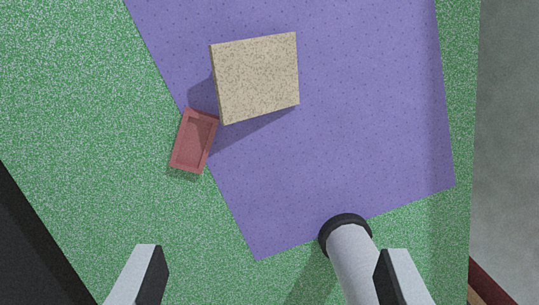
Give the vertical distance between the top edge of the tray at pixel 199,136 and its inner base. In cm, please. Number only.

0.8

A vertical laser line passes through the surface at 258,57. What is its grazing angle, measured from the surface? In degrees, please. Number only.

65

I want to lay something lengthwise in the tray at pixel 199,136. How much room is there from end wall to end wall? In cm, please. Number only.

7.1

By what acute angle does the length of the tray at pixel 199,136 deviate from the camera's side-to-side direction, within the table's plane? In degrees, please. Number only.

69

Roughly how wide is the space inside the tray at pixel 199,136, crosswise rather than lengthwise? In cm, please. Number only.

3.2

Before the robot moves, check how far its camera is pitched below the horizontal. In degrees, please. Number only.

65

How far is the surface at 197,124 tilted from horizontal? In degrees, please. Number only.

0

